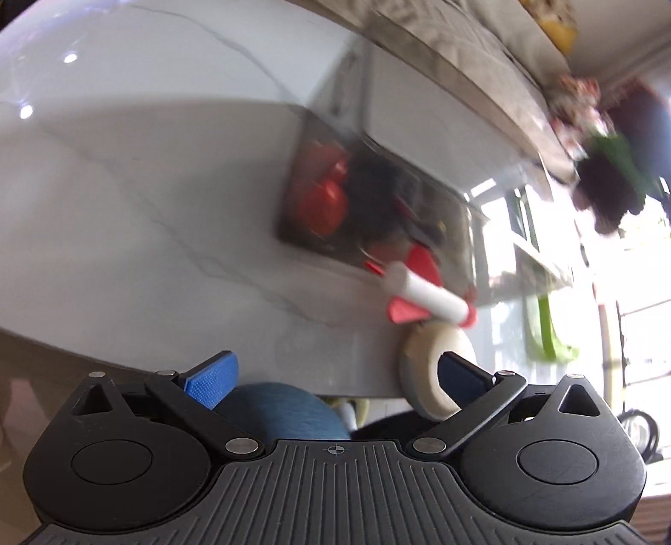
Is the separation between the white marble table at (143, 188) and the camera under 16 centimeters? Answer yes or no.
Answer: no
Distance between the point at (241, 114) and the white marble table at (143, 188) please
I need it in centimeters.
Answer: about 13.0 centimeters
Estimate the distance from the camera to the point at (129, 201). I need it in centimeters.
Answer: about 20.9 centimeters
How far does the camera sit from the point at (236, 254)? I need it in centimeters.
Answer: about 24.6 centimeters
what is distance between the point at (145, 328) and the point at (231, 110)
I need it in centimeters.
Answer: about 22.4 centimeters
